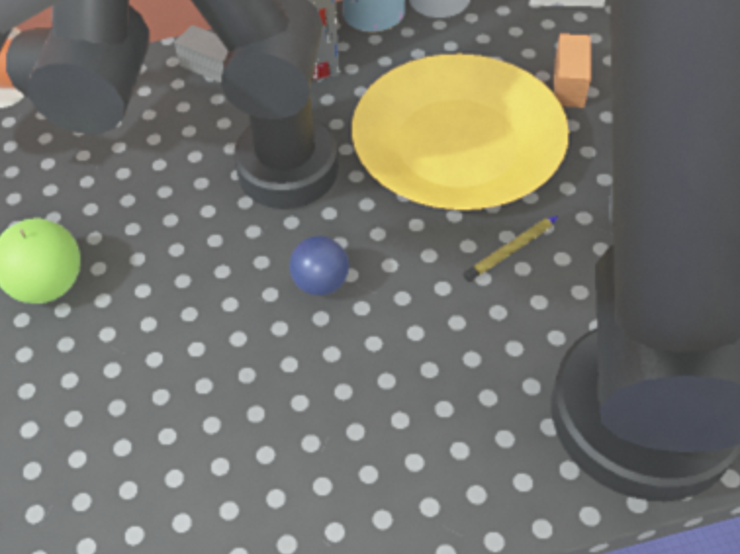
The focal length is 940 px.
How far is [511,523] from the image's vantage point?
0.687 meters

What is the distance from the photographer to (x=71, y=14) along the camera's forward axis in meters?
0.635

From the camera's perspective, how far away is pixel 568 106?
0.920 metres

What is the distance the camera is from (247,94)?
743mm

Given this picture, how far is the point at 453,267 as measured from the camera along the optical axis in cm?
81.4

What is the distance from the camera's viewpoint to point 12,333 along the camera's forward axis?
780 mm

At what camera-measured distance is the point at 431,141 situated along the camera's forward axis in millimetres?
891

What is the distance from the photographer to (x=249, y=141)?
85.4 centimetres

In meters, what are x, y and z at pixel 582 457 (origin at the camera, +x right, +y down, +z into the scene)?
(0.150, 0.128, 0.693)

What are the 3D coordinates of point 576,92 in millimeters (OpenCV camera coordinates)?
(195, -175, 904)

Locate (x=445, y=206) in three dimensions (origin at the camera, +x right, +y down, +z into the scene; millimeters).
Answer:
(65, -62, 820)

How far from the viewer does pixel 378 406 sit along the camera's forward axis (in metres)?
0.740
